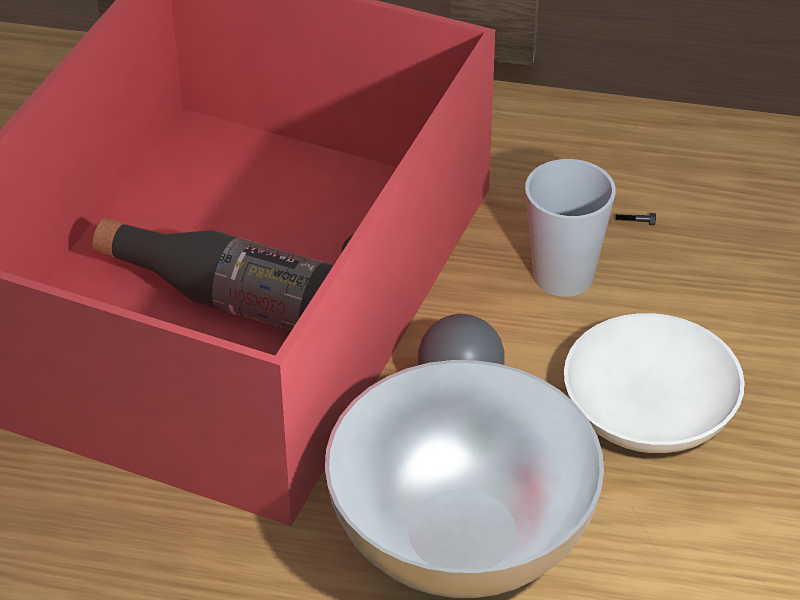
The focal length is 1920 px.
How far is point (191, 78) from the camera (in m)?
1.70
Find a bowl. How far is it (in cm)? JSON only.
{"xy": [654, 382], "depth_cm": 148.5}
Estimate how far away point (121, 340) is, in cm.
132.3
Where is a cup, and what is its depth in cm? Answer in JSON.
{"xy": [562, 237], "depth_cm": 150.2}
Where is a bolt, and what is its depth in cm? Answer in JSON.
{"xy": [638, 218], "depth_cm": 161.5}
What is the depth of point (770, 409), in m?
1.47
